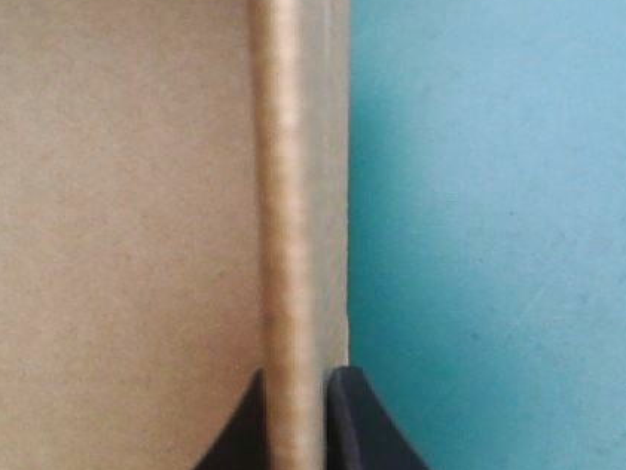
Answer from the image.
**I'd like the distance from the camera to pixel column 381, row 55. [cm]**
24.0 cm

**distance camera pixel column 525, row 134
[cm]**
23.2 cm

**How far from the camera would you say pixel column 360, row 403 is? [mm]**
105 mm

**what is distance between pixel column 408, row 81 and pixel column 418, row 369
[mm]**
93 mm

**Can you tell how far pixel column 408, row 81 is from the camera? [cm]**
23.8 cm

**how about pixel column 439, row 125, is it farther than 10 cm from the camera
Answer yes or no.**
yes

